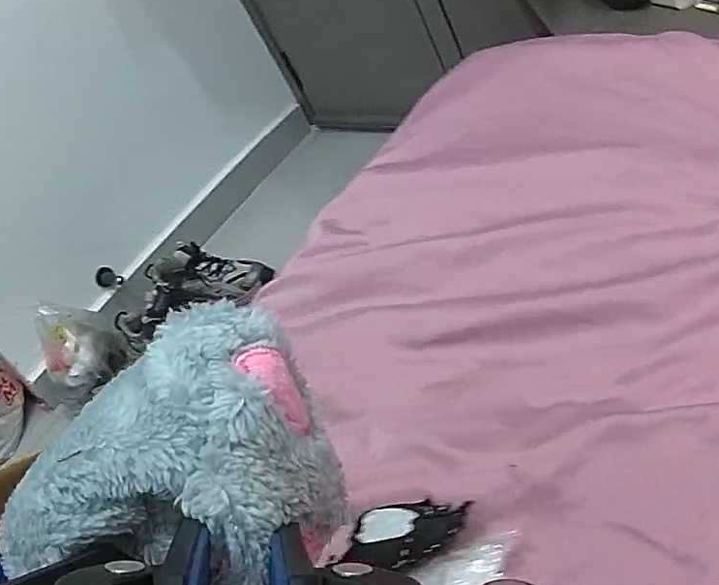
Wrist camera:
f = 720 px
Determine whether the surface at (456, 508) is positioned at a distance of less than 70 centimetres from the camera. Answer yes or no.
Yes
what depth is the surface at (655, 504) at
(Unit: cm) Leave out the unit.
28.5
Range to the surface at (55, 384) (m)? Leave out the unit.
1.290
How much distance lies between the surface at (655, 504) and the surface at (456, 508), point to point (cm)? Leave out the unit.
9.0
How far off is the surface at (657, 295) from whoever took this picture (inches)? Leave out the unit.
14.5
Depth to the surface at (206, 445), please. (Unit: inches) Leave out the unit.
5.2
